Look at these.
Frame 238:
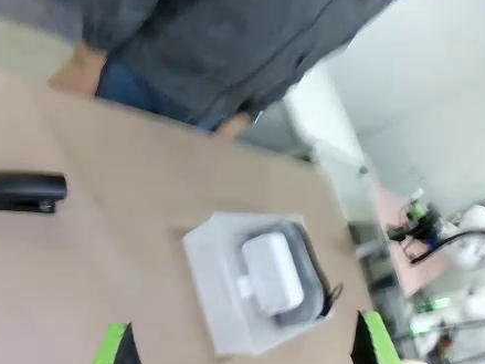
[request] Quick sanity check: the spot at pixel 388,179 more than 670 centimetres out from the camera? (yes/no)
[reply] No.
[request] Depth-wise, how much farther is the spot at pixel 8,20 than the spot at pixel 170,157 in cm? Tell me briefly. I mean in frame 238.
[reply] Approximately 79.4 centimetres.
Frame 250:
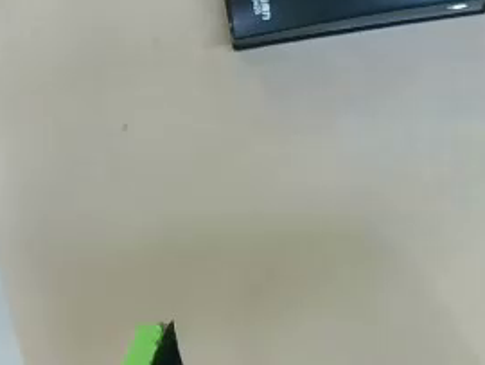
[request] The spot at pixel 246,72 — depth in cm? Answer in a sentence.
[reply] That's 29.0 centimetres.
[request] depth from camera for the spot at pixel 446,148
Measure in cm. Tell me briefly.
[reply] Maybe 29.3 centimetres.
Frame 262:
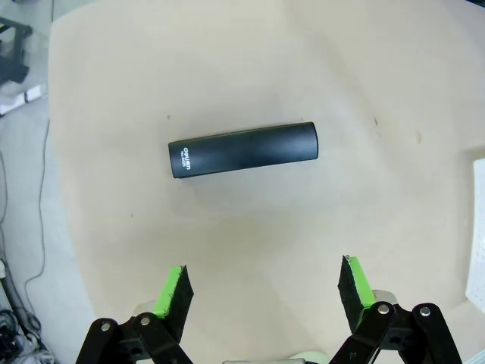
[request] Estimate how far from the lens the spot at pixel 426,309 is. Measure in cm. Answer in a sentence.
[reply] The depth is 7.9 centimetres.
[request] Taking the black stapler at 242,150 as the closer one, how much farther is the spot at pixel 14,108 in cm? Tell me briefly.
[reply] Around 78.7 centimetres, I think.
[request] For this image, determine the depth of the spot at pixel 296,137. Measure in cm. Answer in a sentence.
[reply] The depth is 19.0 centimetres.
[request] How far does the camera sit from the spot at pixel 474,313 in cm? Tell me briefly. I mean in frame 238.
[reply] 172.3 centimetres.
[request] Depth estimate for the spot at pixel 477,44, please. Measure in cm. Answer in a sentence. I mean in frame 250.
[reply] Its depth is about 28.7 centimetres.
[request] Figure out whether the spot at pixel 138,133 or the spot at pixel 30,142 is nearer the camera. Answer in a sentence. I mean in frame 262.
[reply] Pretty sure it's the spot at pixel 138,133.
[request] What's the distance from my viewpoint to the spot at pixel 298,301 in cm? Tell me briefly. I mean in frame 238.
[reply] Approximately 65.7 centimetres.
